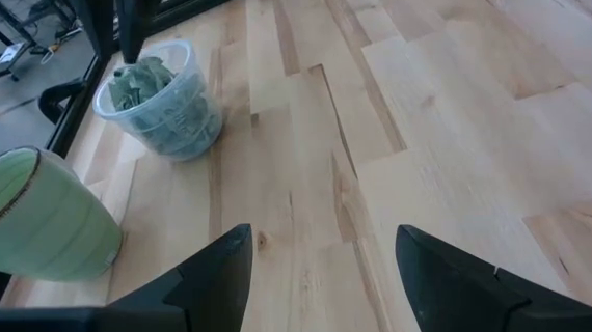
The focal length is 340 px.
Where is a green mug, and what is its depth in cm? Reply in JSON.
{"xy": [41, 232], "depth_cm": 23.6}
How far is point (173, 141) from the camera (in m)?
0.298
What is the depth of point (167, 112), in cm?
27.5
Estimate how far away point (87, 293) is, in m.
0.291
